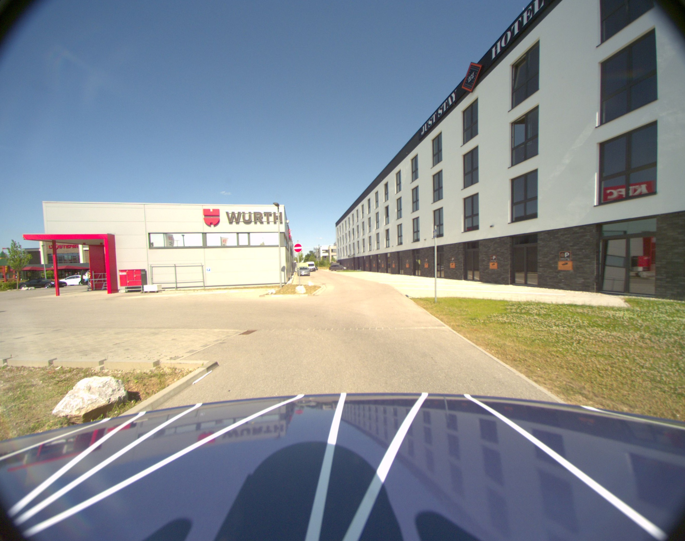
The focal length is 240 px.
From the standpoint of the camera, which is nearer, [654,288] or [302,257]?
[654,288]

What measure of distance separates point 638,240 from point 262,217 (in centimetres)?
2074

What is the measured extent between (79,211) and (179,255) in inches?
285

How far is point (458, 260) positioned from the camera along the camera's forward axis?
18.4 m

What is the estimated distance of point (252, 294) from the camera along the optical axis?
14.8 metres

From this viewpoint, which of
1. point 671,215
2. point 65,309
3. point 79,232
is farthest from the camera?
point 79,232

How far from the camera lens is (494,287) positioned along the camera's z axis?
14405mm

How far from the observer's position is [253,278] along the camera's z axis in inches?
774

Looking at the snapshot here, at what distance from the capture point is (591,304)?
336 inches

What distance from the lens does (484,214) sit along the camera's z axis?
15804 mm

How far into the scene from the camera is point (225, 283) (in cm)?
1926

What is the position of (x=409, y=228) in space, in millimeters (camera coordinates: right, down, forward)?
(7219, -4903, 26463)

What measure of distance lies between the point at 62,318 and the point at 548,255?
859 inches

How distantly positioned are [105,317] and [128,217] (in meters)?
11.9

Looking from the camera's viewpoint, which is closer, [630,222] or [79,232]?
[630,222]

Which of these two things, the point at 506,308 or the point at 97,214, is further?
the point at 97,214

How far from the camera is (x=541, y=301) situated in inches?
368

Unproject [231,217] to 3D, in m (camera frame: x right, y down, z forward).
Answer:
(-8.92, -4.42, 19.16)

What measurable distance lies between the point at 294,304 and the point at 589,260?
12.8m

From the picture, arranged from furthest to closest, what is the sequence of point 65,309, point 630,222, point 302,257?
1. point 302,257
2. point 65,309
3. point 630,222

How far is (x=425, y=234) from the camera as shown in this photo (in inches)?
915

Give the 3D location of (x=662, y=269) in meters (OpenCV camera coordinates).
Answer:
(10.72, -0.11, 8.08)

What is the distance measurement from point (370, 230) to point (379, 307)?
111 ft
